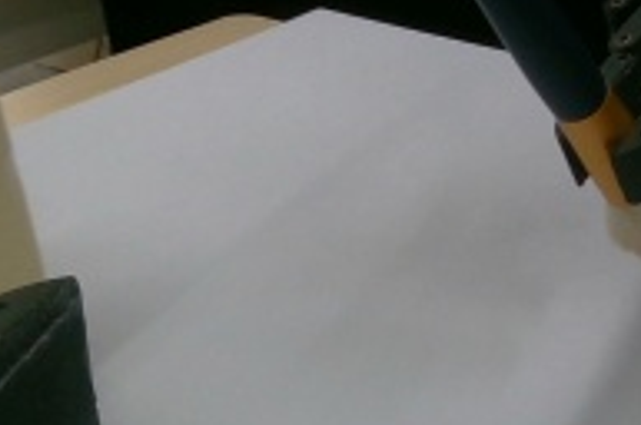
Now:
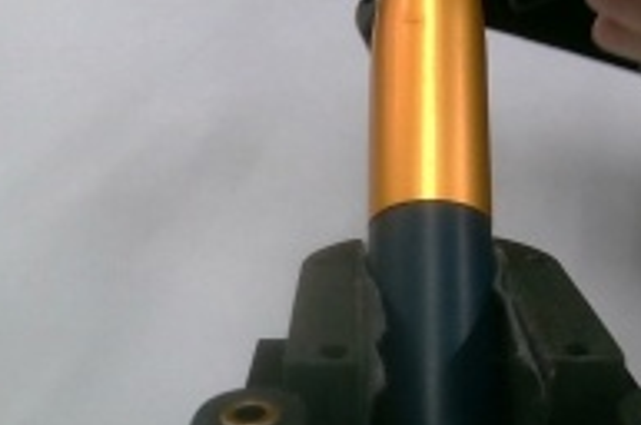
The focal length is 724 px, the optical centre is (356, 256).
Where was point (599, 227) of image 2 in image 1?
out of view
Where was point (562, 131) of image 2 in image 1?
out of view
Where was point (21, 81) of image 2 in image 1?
[264, 149]
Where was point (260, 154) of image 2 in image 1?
[447, 204]
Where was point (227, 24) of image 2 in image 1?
[429, 97]
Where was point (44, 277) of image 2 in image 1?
[273, 293]
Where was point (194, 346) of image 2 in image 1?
[379, 350]
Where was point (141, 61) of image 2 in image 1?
[355, 131]
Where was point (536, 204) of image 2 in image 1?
out of view
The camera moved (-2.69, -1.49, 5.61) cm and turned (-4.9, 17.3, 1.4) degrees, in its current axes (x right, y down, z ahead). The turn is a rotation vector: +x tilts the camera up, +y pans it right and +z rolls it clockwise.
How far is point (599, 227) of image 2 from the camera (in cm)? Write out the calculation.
Same point in image 1: out of view, so can't triangulate
Estimated depth ≈ 34.1 cm
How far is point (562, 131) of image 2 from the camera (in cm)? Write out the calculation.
Same point in image 1: out of view, so can't triangulate
Estimated depth ≈ 41.6 cm
